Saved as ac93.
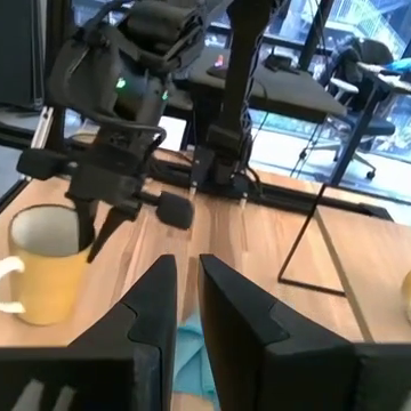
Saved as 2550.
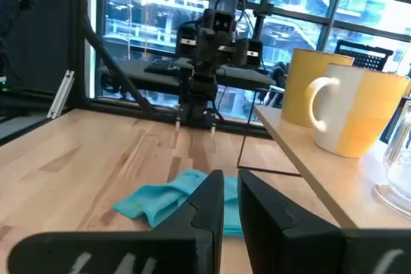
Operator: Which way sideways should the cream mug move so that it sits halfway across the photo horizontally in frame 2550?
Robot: Left
